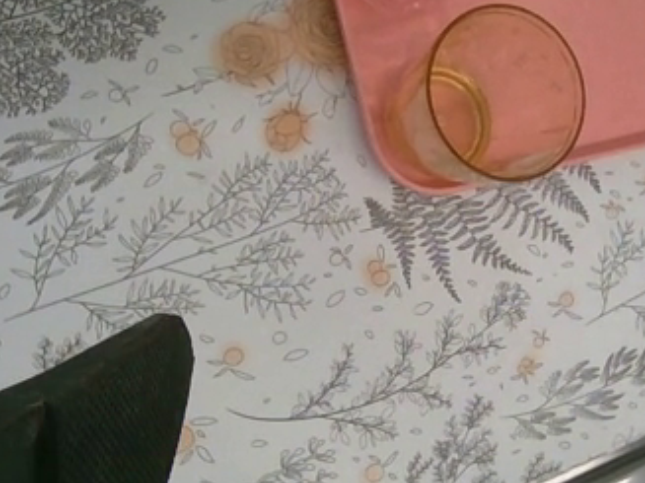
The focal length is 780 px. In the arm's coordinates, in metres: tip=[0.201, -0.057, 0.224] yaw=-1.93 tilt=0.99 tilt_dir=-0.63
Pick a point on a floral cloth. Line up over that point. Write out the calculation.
Floral cloth: pixel (77, 125)
Going straight down, the gripper lands at: (252, 307)
Offset right in the picture: about -0.076 m
Offset up in the picture: about 0.077 m
Picture right, in the arm's axes = (cos(yaw), sin(yaw)) = (cos(-1.93), sin(-1.93)) = (-0.352, -0.936)
Picture up, in the arm's axes = (-sin(yaw), cos(yaw)) = (0.936, -0.352)
Move = offset right * picture right + offset up * picture up = -0.076 * (-0.352, -0.936) + 0.077 * (0.936, -0.352) = (0.099, 0.044) m
New position = tip + move = (0.201, -0.057) + (0.099, 0.044) = (0.300, -0.013) m
Distance to move = sqrt(0.099^2 + 0.044^2) = 0.108 m
Already lined up (within 0.02 m)? 0.108 >= 0.02, so no
